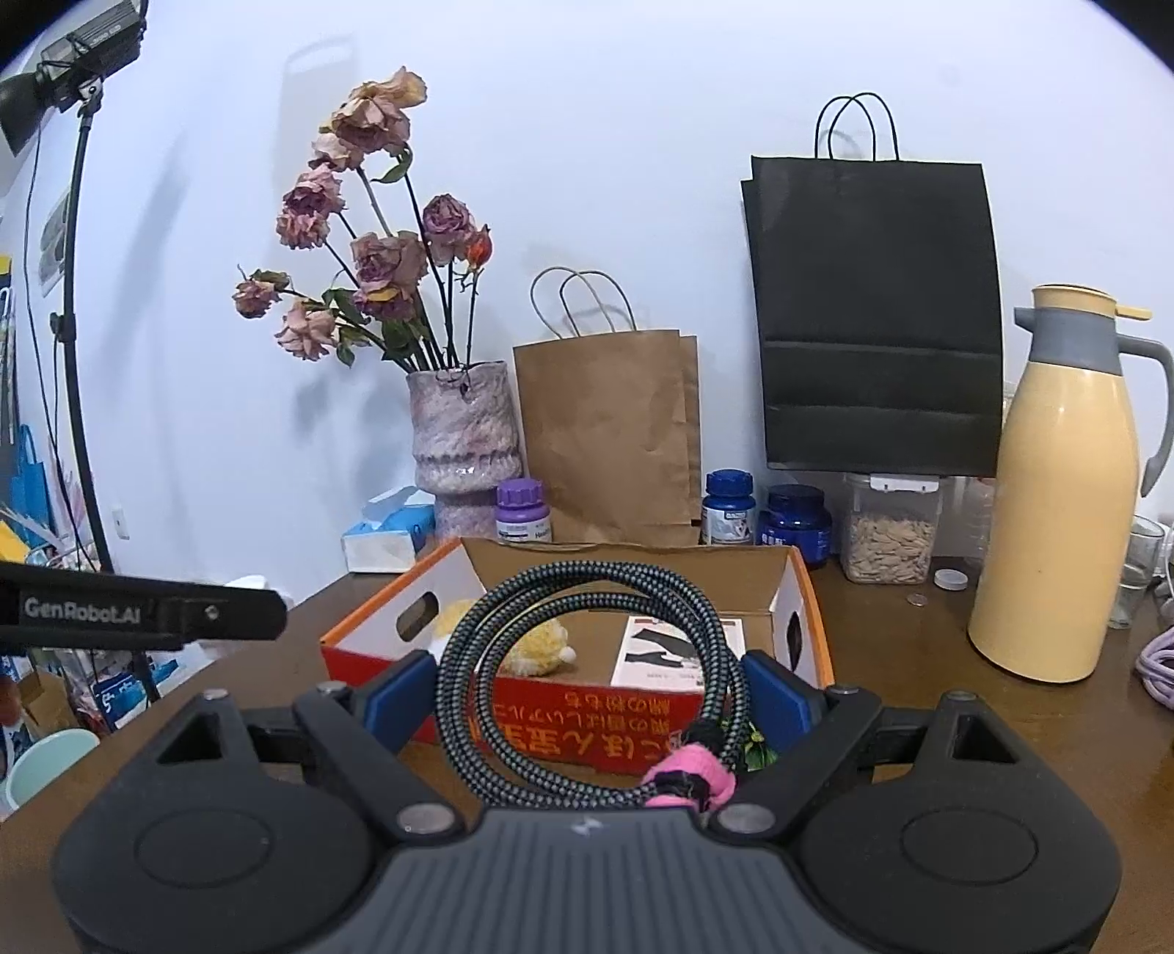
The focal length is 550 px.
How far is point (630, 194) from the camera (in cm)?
56.1
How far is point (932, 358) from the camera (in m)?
0.429
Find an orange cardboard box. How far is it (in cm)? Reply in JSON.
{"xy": [569, 713], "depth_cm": 29.4}
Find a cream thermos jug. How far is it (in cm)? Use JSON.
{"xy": [1029, 555], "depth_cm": 31.5}
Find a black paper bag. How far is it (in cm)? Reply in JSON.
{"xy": [874, 266], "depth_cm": 42.6}
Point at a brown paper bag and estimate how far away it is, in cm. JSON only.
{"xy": [609, 405], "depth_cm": 58.3}
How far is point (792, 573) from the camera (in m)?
0.428
